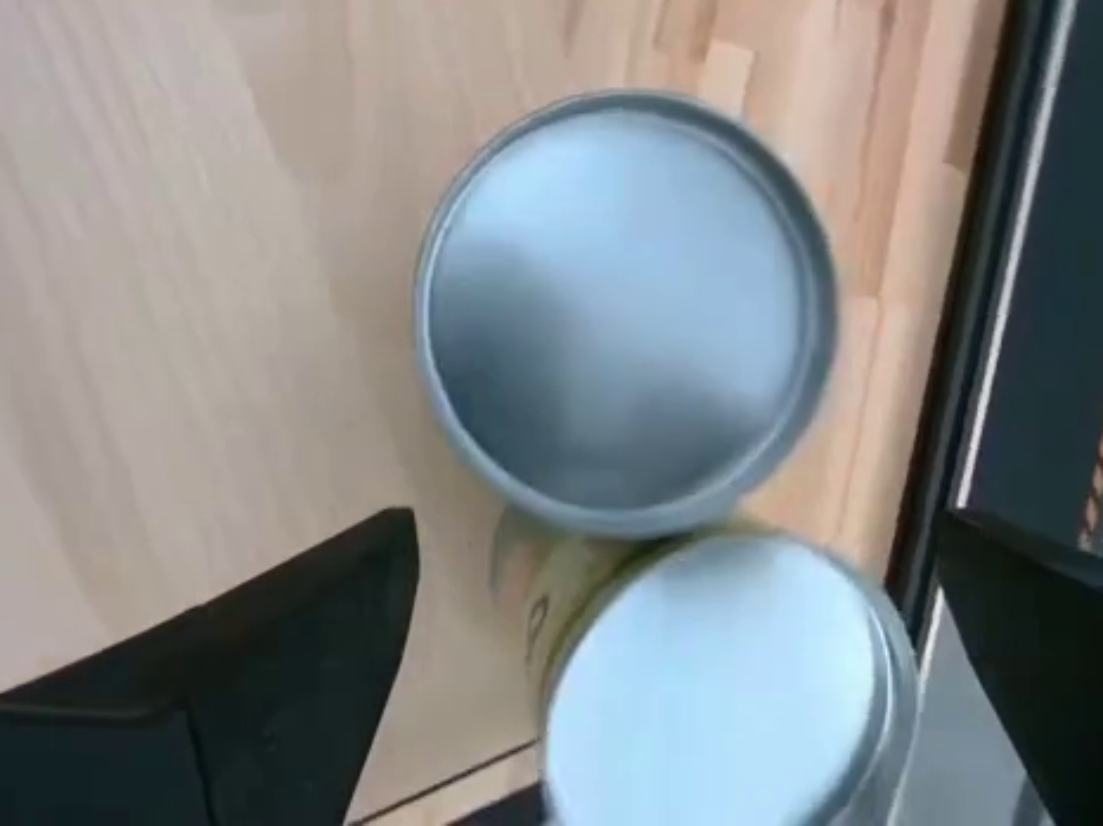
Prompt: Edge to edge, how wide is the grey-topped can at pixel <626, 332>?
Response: About 6.9 cm.

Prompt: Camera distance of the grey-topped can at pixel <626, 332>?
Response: 12.2 cm, roughly.

